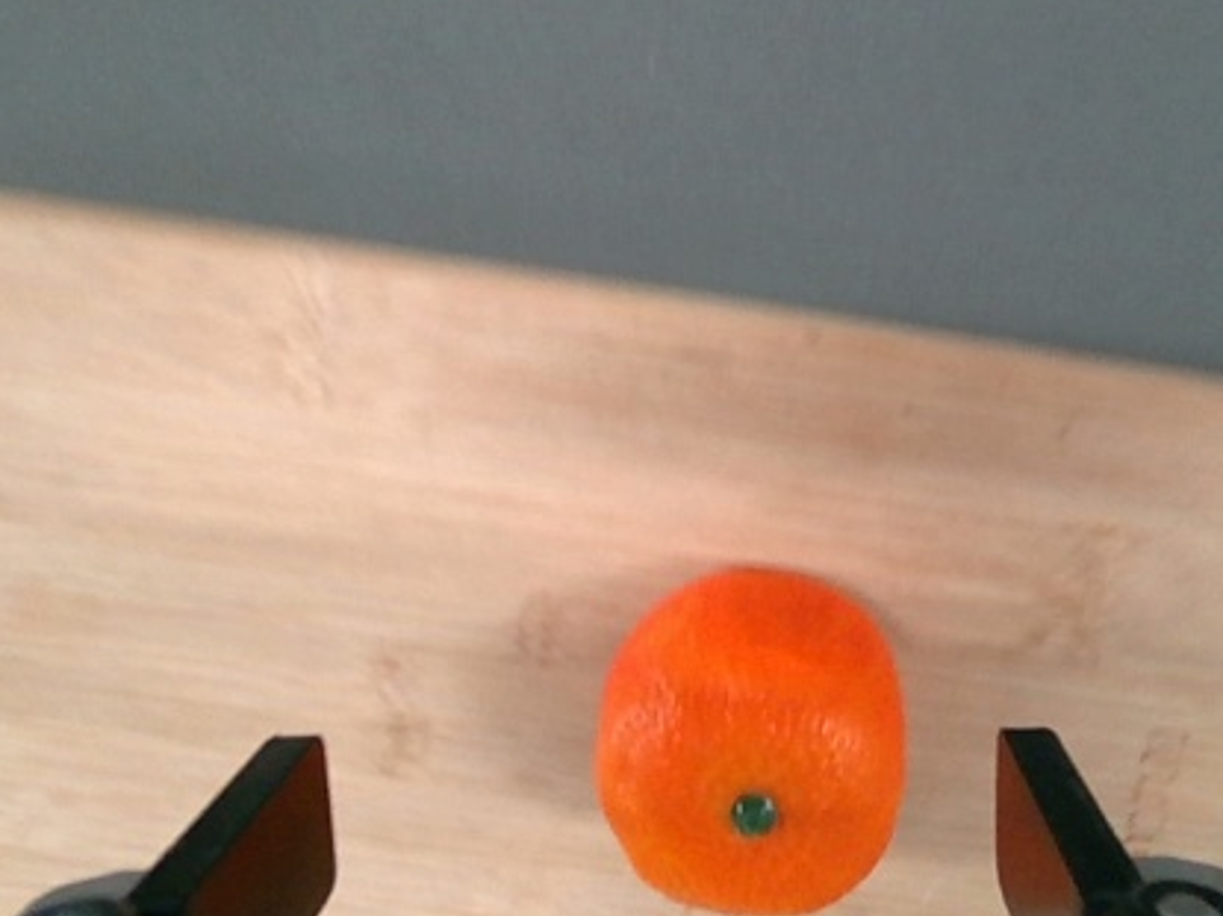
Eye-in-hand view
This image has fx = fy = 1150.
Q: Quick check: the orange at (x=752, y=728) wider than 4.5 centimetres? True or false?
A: true
